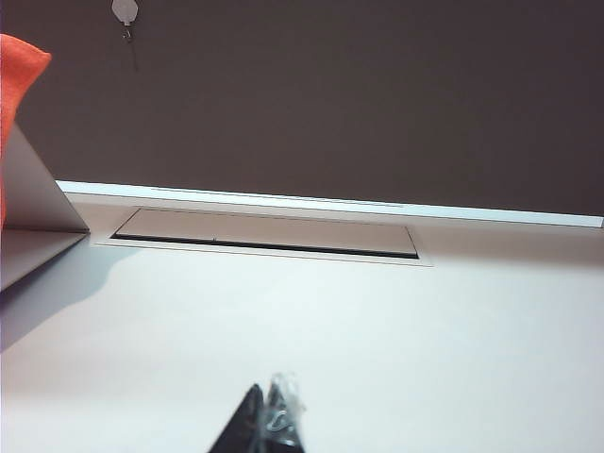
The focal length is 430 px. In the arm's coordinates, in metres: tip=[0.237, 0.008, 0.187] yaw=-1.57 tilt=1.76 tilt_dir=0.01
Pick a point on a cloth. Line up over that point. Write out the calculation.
Cloth: at (19, 66)
Spot straight below the gripper: below the image
Offset right in the image ~ -0.219 m
Offset up in the image ~ 0.269 m
Image right, in the arm's axes = (cos(yaw), sin(yaw)) = (cos(-1.57), sin(-1.57)) = (0.001, -1.000)
Image up, in the arm's axes = (-sin(yaw), cos(yaw)) = (1.000, 0.001)
Move = offset right * image right + offset up * image up = -0.219 * (0.001, -1.000) + 0.269 * (1.000, 0.001) = (0.269, 0.219) m
New position = tip + move = (0.237, 0.008) + (0.269, 0.219) = (0.506, 0.227) m
Distance to move = sqrt(0.269**2 + 0.219**2) = 0.347 m
Lined up already (within 0.02 m)? 0.347 >= 0.02, so no
